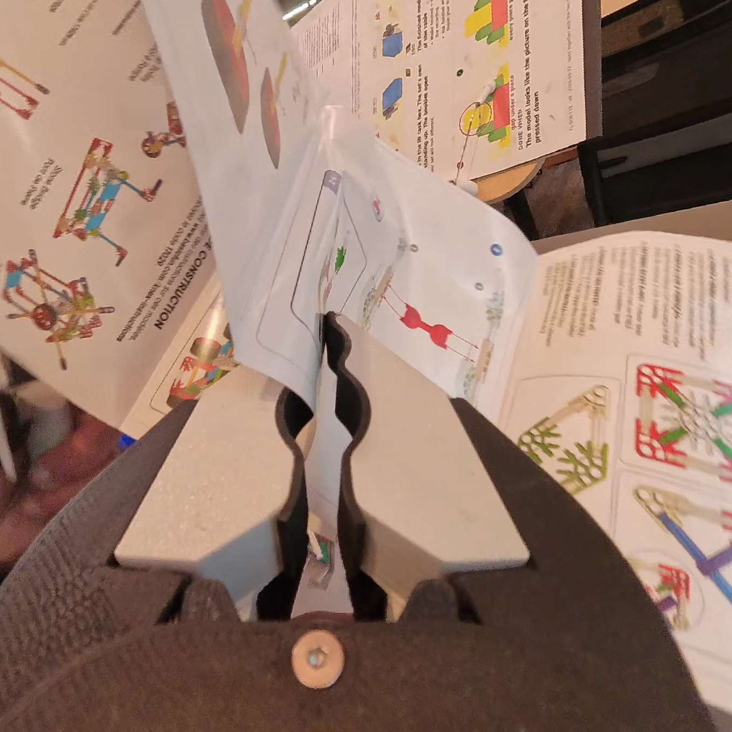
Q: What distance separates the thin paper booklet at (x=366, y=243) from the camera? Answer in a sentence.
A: Its depth is about 15.4 cm.
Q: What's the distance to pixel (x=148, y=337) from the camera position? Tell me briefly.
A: Estimated at 13.0 cm.
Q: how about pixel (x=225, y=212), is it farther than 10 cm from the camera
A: No
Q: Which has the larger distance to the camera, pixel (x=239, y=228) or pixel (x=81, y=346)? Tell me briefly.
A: Farther: pixel (x=81, y=346)
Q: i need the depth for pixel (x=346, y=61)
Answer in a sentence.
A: That's 49.4 cm.
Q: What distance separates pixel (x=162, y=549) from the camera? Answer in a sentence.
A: It's roughly 6.2 cm from the lens.
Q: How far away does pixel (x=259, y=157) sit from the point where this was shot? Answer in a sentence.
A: I'd say 9.6 cm.
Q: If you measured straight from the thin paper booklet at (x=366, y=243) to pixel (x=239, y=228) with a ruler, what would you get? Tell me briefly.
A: Approximately 7.1 cm.
